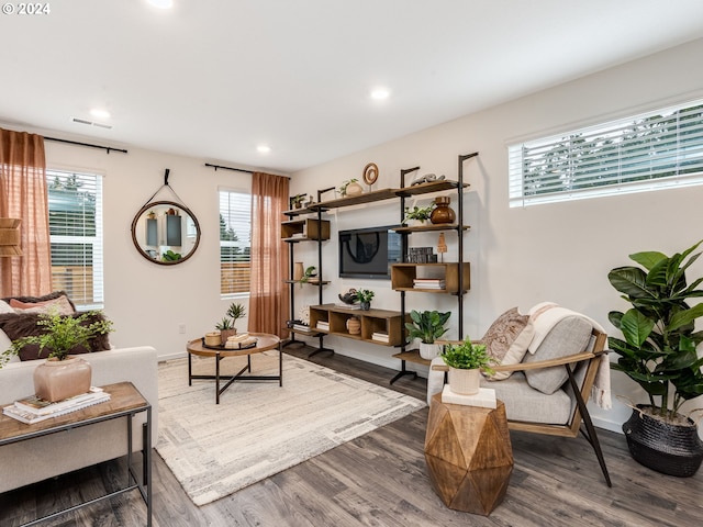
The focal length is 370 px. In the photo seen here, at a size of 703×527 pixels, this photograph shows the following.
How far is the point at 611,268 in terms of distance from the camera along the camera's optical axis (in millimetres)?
2643

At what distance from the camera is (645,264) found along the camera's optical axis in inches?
86.9

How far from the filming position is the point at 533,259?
3.05 metres

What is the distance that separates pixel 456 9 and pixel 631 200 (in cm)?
176

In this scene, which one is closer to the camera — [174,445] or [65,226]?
[174,445]

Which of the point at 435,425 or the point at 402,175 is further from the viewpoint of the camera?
the point at 402,175

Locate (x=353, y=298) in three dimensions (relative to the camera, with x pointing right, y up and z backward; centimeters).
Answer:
(2, -41, -438)

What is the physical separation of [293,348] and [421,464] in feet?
10.3

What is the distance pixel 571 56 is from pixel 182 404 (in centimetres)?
395

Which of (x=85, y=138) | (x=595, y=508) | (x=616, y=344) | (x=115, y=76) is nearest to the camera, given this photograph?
(x=595, y=508)

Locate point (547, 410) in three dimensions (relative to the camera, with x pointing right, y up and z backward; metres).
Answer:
(1.13, -0.85, -2.13)

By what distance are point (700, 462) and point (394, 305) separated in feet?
8.76

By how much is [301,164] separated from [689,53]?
4.03m

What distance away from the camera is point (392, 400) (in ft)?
10.7

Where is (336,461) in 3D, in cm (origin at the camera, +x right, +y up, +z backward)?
(-9, -123, -228)

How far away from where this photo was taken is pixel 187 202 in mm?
4777

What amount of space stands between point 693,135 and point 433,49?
1752 mm

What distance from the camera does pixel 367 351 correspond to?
4.50m

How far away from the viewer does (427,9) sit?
6.55 ft

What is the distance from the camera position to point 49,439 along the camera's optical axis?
183cm

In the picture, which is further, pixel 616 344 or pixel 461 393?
pixel 616 344

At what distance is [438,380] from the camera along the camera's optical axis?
2416 mm

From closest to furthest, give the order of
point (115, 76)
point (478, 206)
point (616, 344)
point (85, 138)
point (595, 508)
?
point (595, 508), point (616, 344), point (115, 76), point (478, 206), point (85, 138)
